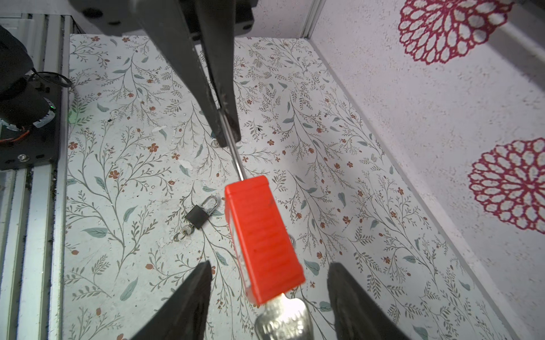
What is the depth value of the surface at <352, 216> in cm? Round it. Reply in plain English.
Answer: The depth of the surface at <352, 216> is 42 cm.
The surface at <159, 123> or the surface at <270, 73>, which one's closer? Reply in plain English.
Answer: Between the surface at <159, 123> and the surface at <270, 73>, the nearer to the camera turns out to be the surface at <159, 123>.
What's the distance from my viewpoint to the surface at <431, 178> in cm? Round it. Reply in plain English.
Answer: The distance from the camera to the surface at <431, 178> is 51 cm.
